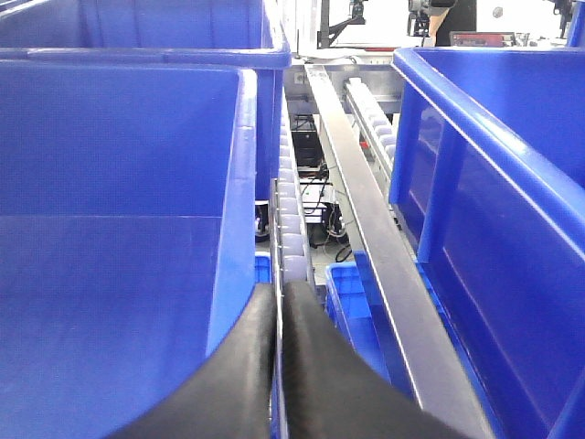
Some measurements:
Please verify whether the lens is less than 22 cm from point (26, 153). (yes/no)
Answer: no
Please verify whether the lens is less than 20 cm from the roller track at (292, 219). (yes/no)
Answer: no
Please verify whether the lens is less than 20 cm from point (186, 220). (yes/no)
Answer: no
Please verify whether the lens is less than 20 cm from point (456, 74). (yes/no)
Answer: no
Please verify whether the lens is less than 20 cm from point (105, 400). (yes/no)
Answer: no
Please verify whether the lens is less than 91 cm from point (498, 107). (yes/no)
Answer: yes
